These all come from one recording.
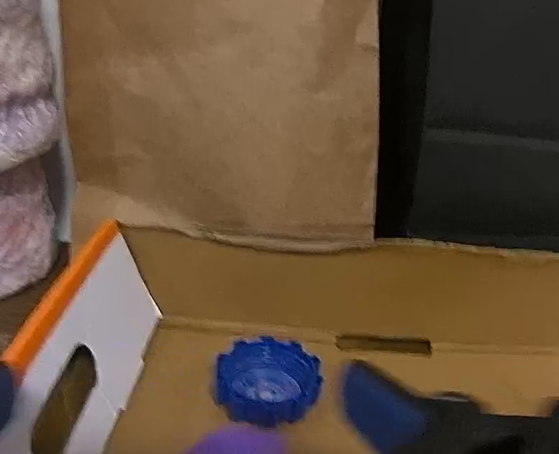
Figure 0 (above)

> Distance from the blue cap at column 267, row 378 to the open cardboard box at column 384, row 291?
roughly 3.5 inches
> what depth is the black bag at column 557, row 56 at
roughly 11.0 inches
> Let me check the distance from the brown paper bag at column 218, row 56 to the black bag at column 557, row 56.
roughly 8.2 inches
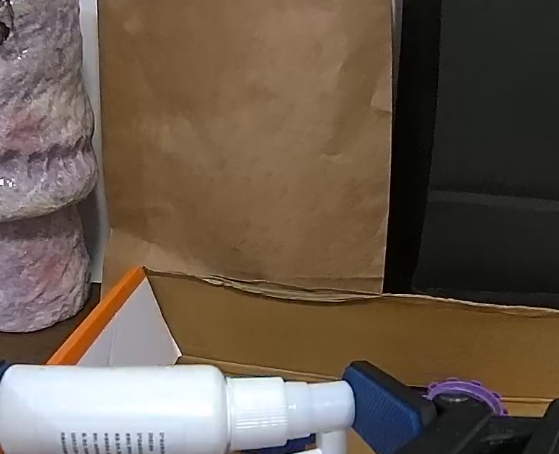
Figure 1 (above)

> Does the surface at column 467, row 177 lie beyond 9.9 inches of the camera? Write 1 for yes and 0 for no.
1
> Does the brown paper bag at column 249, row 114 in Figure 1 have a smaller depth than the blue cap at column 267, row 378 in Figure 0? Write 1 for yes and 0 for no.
0
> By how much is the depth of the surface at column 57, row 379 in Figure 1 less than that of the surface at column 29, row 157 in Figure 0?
7.0 inches
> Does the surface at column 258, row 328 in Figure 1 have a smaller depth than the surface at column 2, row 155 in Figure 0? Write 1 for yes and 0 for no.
0
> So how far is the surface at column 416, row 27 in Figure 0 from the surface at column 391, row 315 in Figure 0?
roughly 6.6 inches
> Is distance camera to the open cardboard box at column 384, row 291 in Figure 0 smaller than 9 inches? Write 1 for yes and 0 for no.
0
